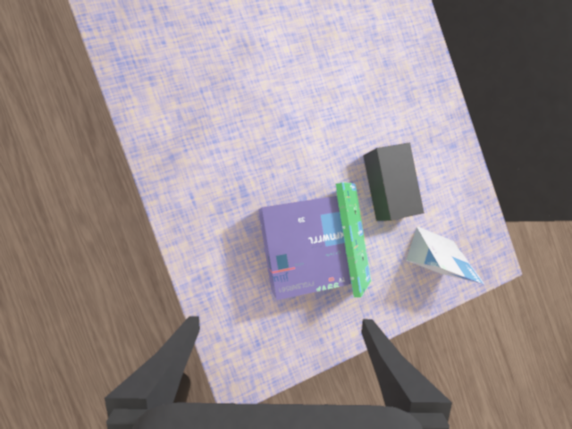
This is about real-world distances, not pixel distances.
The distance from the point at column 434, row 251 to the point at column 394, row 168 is 5.3 inches.
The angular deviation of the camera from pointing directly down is 11 deg.
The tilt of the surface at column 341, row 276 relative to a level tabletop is 0 deg.
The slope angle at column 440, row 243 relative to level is 53 deg.
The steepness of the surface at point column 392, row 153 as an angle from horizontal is 0 deg.
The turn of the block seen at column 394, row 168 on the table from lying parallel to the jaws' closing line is 77 deg.
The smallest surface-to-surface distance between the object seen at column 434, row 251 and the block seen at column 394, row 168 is 1.0 inches.
